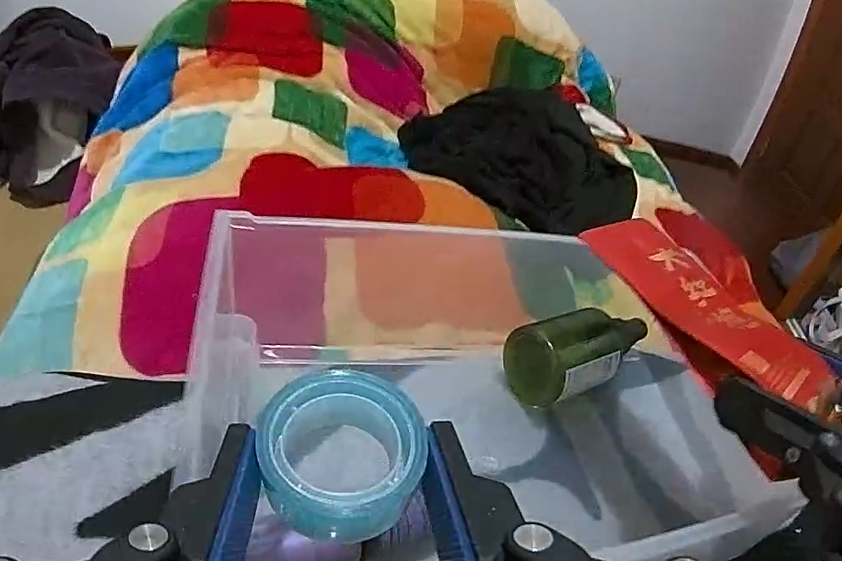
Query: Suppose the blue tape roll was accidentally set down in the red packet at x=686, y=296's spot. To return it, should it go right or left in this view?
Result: left
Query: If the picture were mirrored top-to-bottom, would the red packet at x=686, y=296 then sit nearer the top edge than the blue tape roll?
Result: no
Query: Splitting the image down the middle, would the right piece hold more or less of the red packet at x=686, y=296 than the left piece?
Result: more
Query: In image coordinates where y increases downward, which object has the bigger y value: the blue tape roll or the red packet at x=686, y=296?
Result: the blue tape roll
